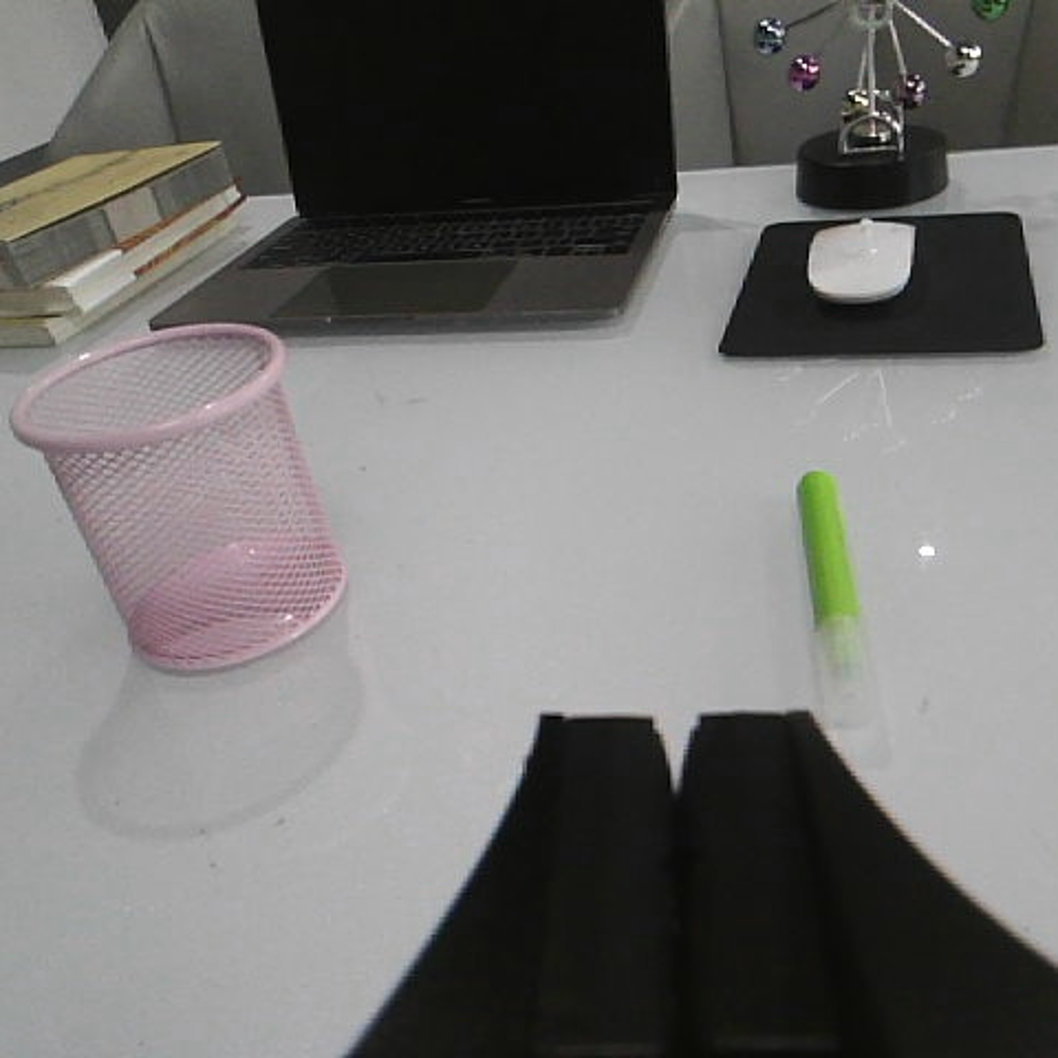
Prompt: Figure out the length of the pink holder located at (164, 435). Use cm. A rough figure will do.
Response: 13

